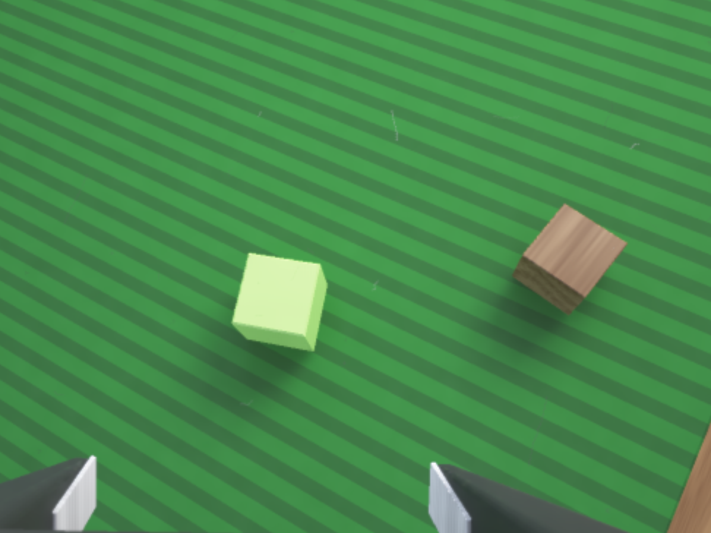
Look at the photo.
With 400mm more along my pointing direction, would I still be short of point (698, 147)? Yes or no?
Answer: no
Please give the horizontal and the vertical move that line up the jaws with the cube at (568, 258).
Answer: 172mm right / 23mm up
Up-down offset from the TCP line to point (261, 188), per the wrist camera?
Answer: 65mm up
Sideways adjustment for the cube at (280, 302)?
Answer: 8mm right
Looking at the image, does point (430, 426) sit to the right of the end effector? Yes or no?
Answer: yes
What is the depth gap between the gripper fingertips and the cube at (280, 302), along the approach direction only?
Answer: 278mm
